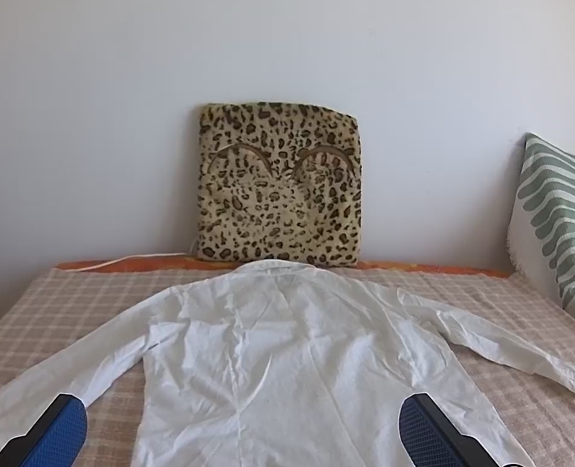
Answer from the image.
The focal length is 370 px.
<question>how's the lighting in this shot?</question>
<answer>It's soft, fairly dim indoor light with no harsh shadows.</answer>
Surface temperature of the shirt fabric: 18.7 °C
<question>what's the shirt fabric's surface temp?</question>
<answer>18.7 °C</answer>
<question>What's the depth to the point at (301, 25) in mm?</question>
<answer>774 mm</answer>
<question>Which object, the leopard-print cushion near (279, 192) or the point at (349, 307), has more distance to the camera?</question>
<answer>The leopard-print cushion near (279, 192)</answer>
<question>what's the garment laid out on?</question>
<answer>It's spread on a bed with a checked cover.</answer>
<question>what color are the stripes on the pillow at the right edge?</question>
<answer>grayish green and white</answer>
<question>In this picture, how far from the camera is the white long-sleeved shirt near (282, 401) in mm?</question>
<answer>390 mm</answer>
